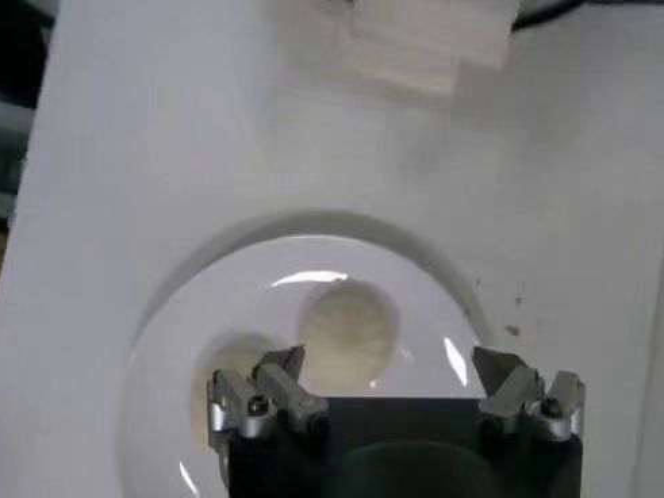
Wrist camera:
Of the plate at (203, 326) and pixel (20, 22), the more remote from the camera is pixel (20, 22).
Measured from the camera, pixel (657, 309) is 0.426 m away.
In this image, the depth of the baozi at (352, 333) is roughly 0.387 m.
